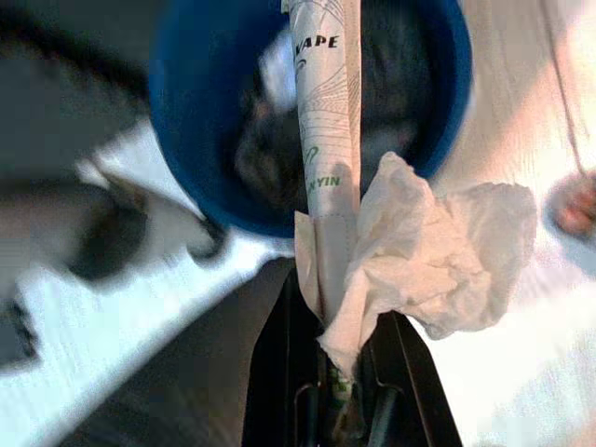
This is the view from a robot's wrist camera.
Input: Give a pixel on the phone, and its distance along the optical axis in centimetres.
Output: I don't see any phone in this image.
Input: Give a pixel on the printed rolled paper wrapper, and its distance along the optical axis in centimetres.
Output: (326, 140), 10.2 cm
Input: How far off is pixel (491, 188) from whoever took this picture?
Output: Looks like 8.6 cm.
Input: How far off is pixel (464, 264) from whoever took this picture?
Output: 8.2 cm, roughly.
Input: How far back from the lens is the crumpled white tissue at (438, 260)?
Output: That's 8.0 cm.
